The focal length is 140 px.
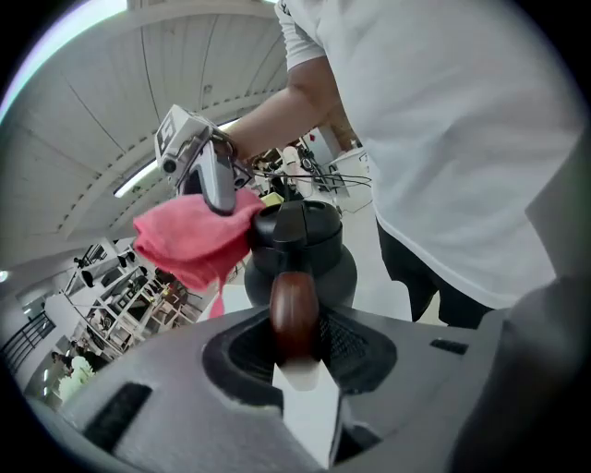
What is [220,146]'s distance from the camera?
150mm

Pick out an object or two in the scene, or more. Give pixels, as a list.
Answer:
- kettle (305, 260)

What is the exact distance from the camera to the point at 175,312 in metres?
1.60

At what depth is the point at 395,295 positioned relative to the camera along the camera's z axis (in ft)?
0.66

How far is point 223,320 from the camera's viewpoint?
0.07 m

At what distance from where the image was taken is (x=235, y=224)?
0.11 meters

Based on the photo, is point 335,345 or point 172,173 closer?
point 335,345

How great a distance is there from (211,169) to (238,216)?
61 millimetres

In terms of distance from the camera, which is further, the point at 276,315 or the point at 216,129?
the point at 216,129

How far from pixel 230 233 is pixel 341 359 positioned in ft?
0.40

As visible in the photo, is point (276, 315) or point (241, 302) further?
point (241, 302)

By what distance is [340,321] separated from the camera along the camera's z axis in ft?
0.23

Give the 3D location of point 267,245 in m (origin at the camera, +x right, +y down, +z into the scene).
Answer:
(-0.022, 0.008, 0.110)

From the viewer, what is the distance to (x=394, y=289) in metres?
0.21

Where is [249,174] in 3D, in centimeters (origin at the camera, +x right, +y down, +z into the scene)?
(-7.6, -10.2, 21.7)

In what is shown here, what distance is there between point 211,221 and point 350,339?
0.419 feet

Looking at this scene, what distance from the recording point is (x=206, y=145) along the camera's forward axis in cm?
13.5

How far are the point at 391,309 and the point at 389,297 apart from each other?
2.4 centimetres
